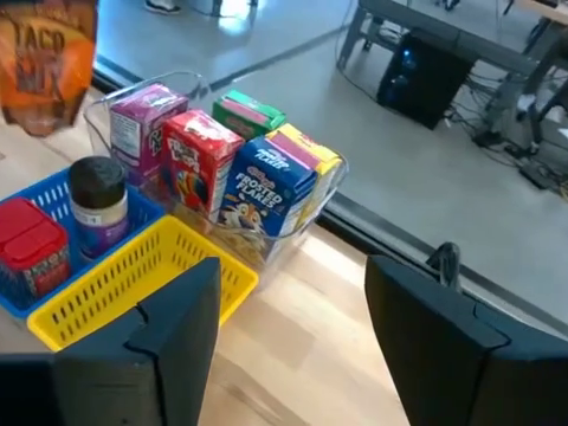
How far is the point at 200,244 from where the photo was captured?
364 mm

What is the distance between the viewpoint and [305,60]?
3.015 m

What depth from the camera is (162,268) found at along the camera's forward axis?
391 mm

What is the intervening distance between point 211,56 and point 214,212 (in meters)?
2.568

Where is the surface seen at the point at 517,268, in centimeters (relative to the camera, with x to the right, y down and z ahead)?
(113.8, 26.8, 192.9)

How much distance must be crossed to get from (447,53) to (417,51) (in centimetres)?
18.5

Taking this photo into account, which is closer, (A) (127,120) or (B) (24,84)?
(B) (24,84)

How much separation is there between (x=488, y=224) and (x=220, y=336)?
2.107 m

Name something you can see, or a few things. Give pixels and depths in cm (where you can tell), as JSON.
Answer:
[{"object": "red can", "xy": [15, 232], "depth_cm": 28.6}, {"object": "clear tub", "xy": [329, 189]}, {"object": "dark jar", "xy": [98, 195], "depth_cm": 30.3}]

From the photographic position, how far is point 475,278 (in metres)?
1.795

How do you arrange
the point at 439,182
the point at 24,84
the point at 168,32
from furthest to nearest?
the point at 168,32, the point at 439,182, the point at 24,84

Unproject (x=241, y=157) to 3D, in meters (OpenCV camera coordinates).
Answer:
(-0.040, -0.052, 0.363)

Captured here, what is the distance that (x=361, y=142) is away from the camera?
238.0 cm

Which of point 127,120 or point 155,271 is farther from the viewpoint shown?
point 155,271

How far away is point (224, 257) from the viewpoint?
0.356 meters

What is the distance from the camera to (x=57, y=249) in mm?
292

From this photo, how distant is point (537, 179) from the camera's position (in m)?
2.545

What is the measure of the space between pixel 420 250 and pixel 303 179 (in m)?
1.620
